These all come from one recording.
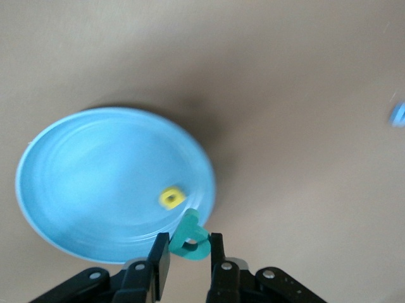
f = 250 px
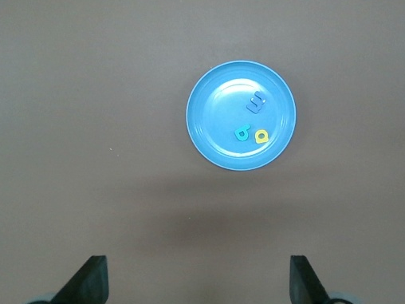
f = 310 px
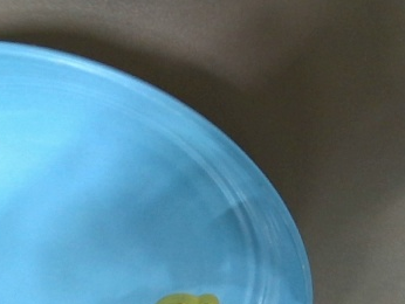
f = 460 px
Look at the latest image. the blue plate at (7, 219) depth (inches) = 6.7
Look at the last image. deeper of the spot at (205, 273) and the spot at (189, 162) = spot at (205, 273)
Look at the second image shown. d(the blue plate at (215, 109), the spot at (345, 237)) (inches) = 14.1
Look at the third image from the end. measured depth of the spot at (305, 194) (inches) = 13.1
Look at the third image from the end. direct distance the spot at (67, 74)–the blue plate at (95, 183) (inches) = 4.5
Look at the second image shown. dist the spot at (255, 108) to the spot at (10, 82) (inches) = 18.0
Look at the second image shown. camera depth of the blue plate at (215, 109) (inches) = 22.4
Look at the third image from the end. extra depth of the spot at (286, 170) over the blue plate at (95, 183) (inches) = 1.7
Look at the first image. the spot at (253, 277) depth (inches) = 4.5
